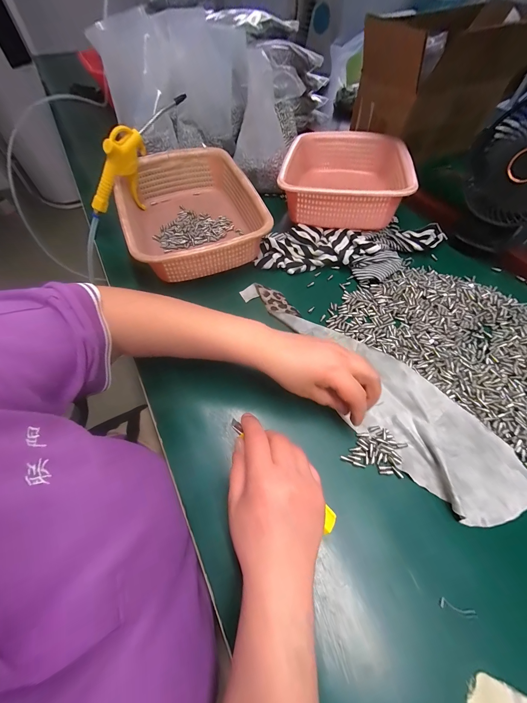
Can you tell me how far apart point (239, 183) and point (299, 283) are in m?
0.217

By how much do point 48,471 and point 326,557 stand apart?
0.805ft

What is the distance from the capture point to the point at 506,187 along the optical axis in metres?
0.413

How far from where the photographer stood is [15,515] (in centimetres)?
16.5

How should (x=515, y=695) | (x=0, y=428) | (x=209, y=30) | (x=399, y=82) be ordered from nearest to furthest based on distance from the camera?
1. (x=0, y=428)
2. (x=515, y=695)
3. (x=399, y=82)
4. (x=209, y=30)

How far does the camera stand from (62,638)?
14.8cm

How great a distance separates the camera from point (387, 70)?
52.0cm

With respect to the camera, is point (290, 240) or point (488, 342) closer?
point (488, 342)

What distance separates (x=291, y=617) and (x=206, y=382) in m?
0.224

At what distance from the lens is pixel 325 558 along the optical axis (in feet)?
0.821

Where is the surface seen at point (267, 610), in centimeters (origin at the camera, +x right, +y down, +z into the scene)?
(0.3, 17.5, 18.1)

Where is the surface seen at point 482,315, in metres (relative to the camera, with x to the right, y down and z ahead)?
(0.329, -0.053, 0.401)

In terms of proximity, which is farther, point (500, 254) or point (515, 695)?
point (500, 254)

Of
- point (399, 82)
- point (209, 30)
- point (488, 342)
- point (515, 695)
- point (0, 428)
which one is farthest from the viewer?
point (209, 30)

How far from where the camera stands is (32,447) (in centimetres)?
19.0

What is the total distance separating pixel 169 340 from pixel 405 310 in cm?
34.2

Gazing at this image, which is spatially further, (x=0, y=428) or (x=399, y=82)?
(x=399, y=82)

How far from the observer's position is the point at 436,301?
40.3 cm

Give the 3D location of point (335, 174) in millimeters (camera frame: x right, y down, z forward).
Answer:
(161, -398, 601)

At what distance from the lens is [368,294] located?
0.423m

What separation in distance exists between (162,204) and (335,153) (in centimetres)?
38.9

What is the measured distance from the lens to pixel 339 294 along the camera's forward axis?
16.92 inches

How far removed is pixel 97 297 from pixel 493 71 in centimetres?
85.4
